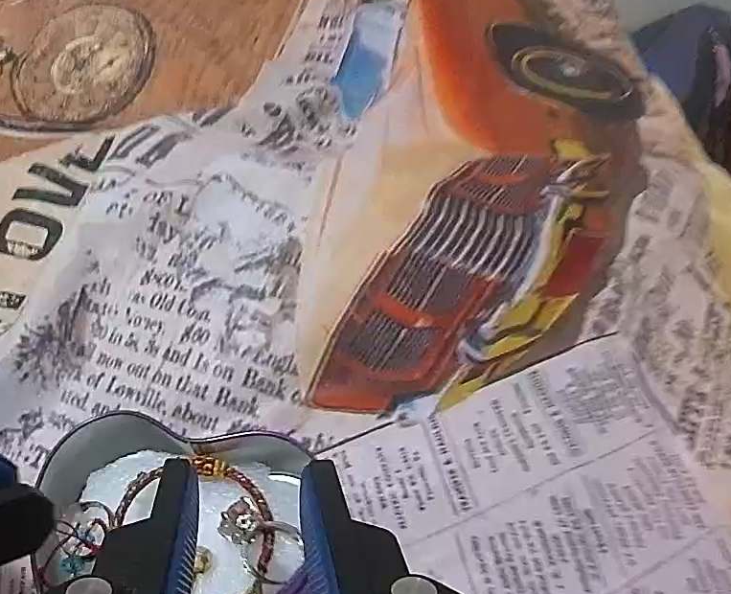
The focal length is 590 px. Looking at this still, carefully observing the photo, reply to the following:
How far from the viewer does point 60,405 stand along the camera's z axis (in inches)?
8.68

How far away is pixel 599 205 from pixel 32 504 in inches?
12.03

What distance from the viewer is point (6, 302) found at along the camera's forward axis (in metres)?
0.25

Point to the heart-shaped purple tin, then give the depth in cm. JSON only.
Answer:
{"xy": [106, 445], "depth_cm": 18.8}

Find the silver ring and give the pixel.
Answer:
[271,536]

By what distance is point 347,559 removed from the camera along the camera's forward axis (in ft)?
0.28

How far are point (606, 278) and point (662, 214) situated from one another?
0.260 ft

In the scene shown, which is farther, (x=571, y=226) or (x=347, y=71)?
(x=347, y=71)

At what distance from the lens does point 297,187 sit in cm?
28.4

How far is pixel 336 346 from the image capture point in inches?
9.44

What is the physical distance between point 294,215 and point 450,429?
0.404ft

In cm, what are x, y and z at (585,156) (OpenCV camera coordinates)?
(15.3, -9.5, 37.8)

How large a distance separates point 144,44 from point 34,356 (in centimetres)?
34.5

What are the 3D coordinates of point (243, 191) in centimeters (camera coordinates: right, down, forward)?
(-5.8, -5.2, 27.9)

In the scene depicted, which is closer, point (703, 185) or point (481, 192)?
point (481, 192)

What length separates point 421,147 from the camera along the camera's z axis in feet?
1.30

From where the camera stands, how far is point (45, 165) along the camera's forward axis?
0.29m

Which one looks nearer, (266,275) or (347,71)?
(266,275)

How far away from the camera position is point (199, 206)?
0.886 feet
